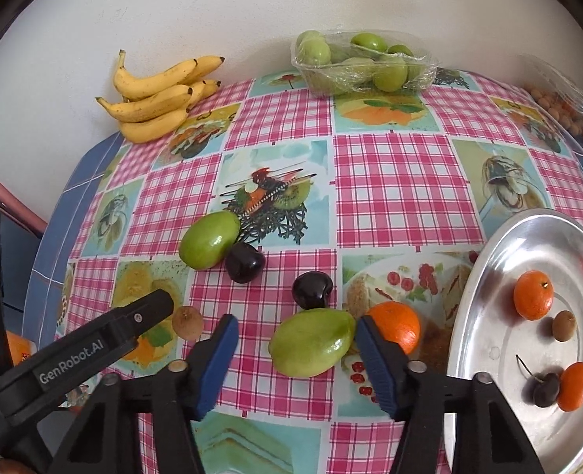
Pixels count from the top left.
How much farther from the viewer is pixel (328, 406) than pixel (187, 366)? (in meters)

0.058 meters

Pixel (263, 117) is how far from the camera? (in meters)

0.282 meters

Quick one: how much further out is pixel (133, 254) than pixel (434, 305)? (in meters)

0.091 meters

